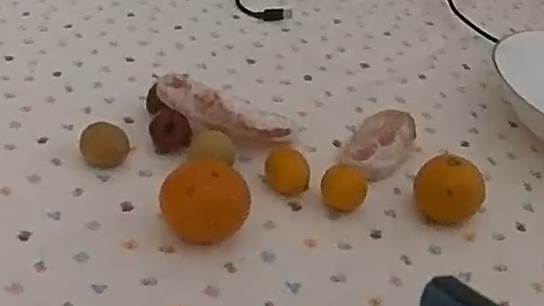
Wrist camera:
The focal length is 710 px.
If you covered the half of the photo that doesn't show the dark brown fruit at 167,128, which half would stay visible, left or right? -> left
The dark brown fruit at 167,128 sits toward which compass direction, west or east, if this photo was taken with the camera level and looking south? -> east
